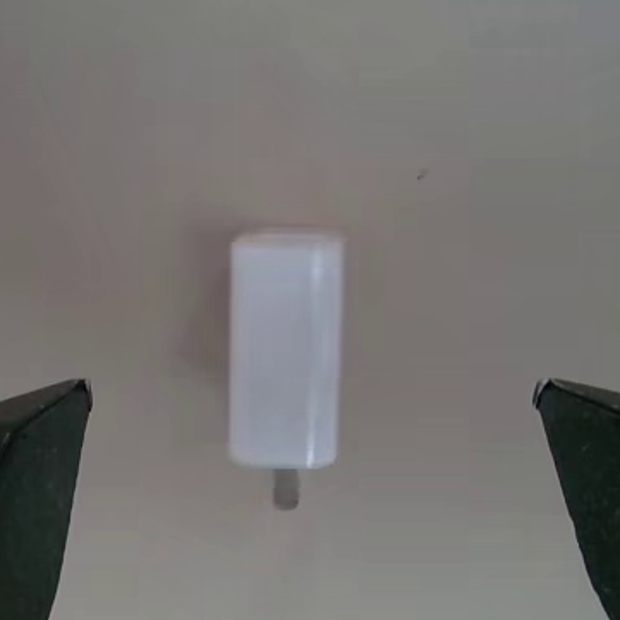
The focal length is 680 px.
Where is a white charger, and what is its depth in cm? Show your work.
Pixel: (285, 272)
Opposite edges: (231, 368), (339, 369)
Apparent span = √((339 − 231)² + (369 − 368)²) = 108 px
True span ≈ 2.2 cm
Distance = focal length × true span / apparent span = 680 × 2.2 / 108 = 13.9 cm
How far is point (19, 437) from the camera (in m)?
0.08
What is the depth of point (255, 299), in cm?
13.4
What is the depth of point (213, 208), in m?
0.16
